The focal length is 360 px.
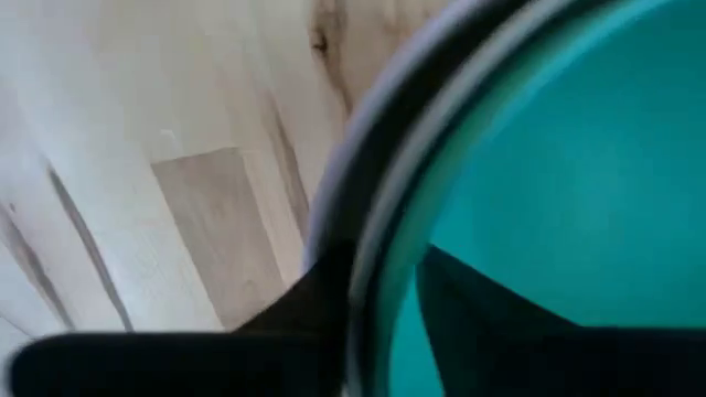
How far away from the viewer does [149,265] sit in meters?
0.191

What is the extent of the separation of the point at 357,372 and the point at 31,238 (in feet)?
0.618

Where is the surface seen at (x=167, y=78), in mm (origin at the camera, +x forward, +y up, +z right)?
(155, 53, -81)

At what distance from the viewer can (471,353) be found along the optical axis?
6.8cm

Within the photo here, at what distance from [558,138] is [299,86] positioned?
108mm

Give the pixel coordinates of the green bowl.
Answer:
(552, 165)

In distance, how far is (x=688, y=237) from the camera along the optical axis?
151 mm

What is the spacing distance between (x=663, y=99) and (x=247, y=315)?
0.219 meters

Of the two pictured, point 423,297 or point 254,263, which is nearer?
point 423,297

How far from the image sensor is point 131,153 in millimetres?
167

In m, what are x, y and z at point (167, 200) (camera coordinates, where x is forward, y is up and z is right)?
(0.177, 0.000, -0.093)

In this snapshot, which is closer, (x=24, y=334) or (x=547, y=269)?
(x=547, y=269)

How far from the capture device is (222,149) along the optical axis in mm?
169

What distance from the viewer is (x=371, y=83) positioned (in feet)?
0.527

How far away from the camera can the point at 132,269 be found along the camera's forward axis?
7.55 inches

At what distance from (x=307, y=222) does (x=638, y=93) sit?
0.148 metres

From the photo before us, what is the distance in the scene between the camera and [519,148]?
13.0 cm

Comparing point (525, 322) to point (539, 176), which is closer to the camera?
point (525, 322)

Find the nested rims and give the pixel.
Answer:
(380,238)
